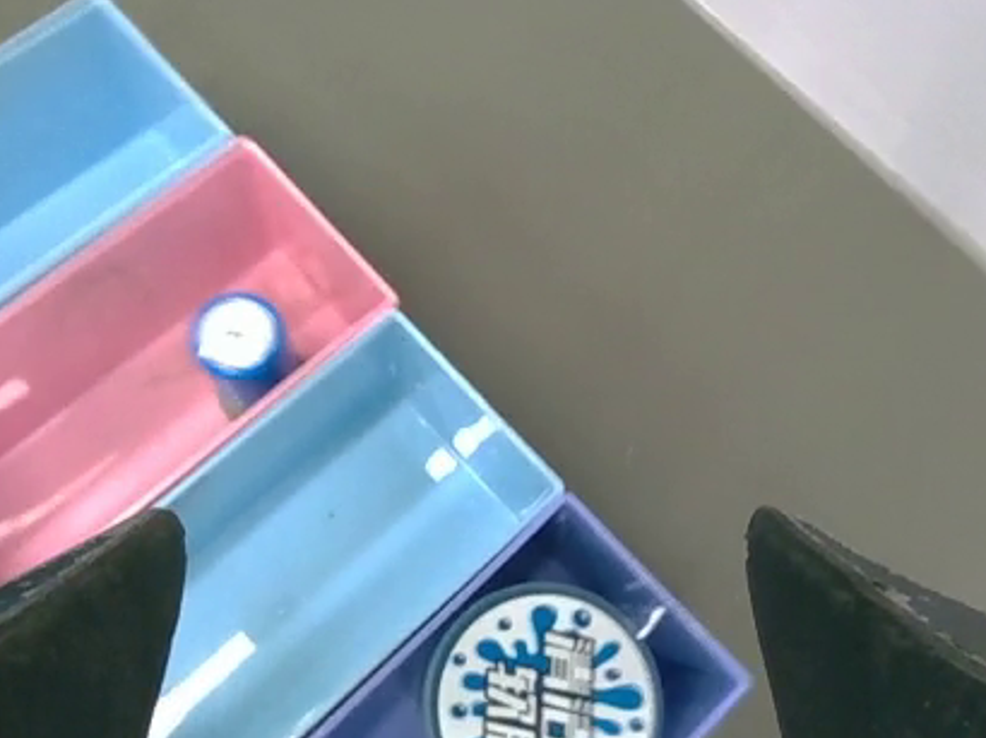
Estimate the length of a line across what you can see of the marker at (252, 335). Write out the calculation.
True size ≈ 2.6 cm
Opposite edges: (208, 370), (278, 316)
Size in the image = √((278 - 208)² + (370 - 316)²) = 88 px
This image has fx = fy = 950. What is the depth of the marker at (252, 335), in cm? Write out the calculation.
Distance = focal length × true size / size in the image = 950 × 2.6 / 88 = 28.1 cm
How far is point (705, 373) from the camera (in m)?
0.360
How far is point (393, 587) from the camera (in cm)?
32.7
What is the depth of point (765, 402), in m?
0.358
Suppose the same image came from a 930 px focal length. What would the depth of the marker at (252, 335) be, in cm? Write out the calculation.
Distance = focal length × true size / size in the image = 930 × 2.6 / 88 = 27.5 cm
